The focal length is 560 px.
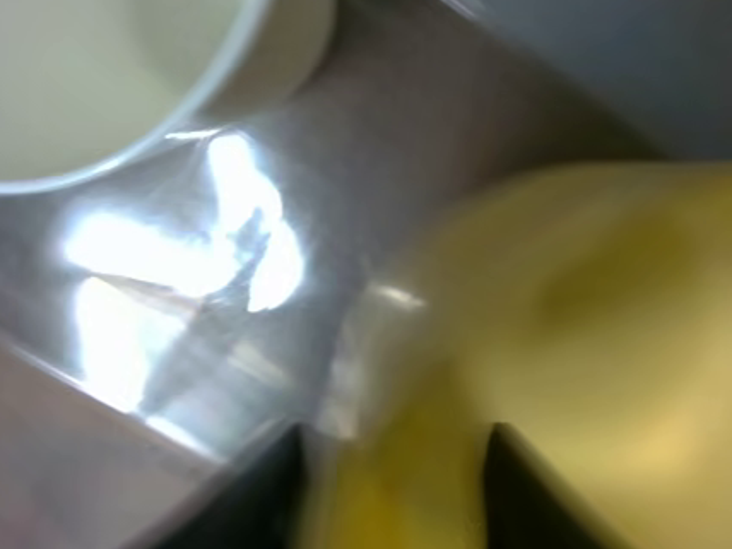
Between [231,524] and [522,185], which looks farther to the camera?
[522,185]

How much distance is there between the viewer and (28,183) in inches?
3.09

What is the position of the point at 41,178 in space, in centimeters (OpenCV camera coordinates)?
(-4.6, -1.4, 7.9)

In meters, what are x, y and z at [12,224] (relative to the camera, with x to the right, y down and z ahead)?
(-0.106, -0.015, 0.169)

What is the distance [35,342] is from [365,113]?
0.423 feet

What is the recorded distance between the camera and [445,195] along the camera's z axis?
155mm

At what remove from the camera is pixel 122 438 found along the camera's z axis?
7.51 inches

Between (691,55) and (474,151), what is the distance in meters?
0.061

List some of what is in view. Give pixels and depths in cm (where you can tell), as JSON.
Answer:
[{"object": "blurred yellow bowl", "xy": [664, 334], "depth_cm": 14.9}, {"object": "white cup", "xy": [48, 60]}]

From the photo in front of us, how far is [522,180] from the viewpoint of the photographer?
0.151 m

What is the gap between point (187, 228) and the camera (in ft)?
0.540

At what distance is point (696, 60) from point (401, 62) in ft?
0.253

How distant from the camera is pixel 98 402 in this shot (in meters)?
0.187

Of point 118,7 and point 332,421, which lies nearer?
point 118,7

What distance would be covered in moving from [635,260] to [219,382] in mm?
130

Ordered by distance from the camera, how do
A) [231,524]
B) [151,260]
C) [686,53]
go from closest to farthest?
[231,524] → [686,53] → [151,260]

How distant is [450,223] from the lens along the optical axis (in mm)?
157

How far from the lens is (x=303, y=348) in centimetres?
17.3
